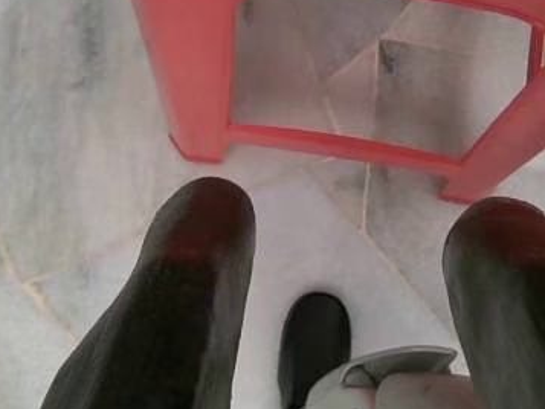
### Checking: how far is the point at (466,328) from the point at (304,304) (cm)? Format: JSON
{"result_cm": 54.5}

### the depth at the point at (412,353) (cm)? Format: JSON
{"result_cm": 31.7}

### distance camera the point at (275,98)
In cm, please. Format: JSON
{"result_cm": 66.8}

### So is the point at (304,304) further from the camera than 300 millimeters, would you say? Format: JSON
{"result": true}

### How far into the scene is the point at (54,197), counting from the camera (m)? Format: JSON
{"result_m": 0.657}

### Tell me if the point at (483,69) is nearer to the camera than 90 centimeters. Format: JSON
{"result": true}

